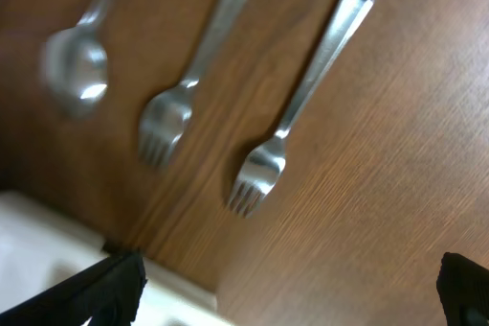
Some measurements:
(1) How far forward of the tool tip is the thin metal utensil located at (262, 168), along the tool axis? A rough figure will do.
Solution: 134 mm.
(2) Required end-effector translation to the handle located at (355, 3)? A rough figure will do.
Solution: Right 43 mm / up 76 mm / forward 151 mm.
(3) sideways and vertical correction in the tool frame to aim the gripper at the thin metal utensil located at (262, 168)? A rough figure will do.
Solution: Left 20 mm / down 36 mm.
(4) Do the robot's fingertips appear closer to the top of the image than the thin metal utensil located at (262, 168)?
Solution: No.
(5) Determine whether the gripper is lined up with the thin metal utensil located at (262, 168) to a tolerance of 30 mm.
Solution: No.
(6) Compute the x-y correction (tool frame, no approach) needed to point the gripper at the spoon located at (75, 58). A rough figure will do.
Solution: Left 147 mm / up 42 mm.
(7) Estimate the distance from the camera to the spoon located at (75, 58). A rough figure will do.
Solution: 211 mm.
